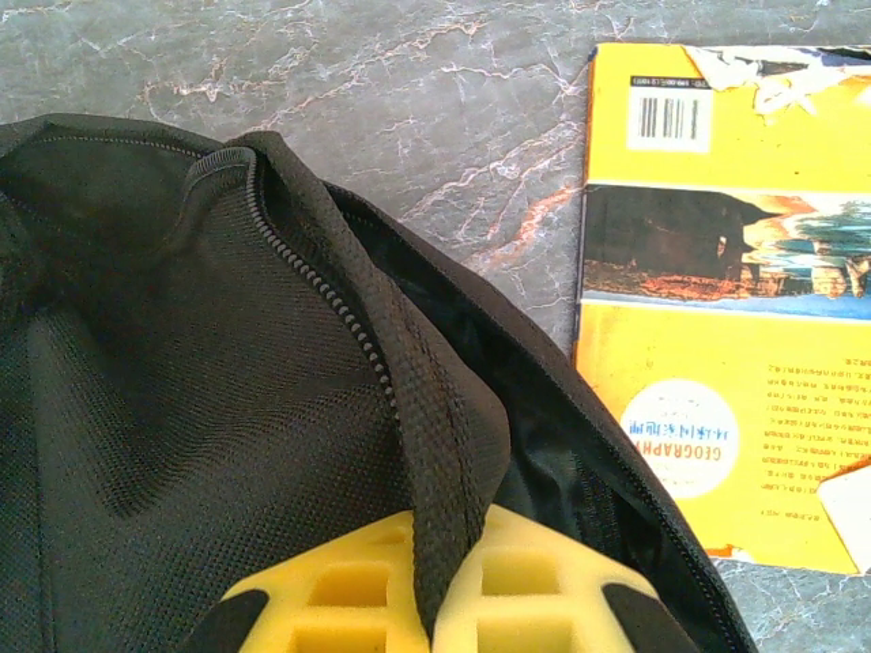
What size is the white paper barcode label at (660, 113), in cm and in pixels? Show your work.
Actual span: about 3.6 cm
Edge pixels: (628, 112), (713, 116)
Span in the image = sqrt((713 - 628)^2 + (116 - 112)^2) = 85 px
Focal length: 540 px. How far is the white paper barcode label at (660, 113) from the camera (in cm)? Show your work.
Distance from the camera = focal length * actual span / span in the image = 540 * 3.6 / 85 = 22.9 cm
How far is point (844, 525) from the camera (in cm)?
22.4
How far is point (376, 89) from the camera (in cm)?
24.9
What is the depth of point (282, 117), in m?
0.250
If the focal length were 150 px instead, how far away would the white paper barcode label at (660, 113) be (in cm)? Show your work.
Distance from the camera = focal length * actual span / span in the image = 150 * 3.6 / 85 = 6.4 cm
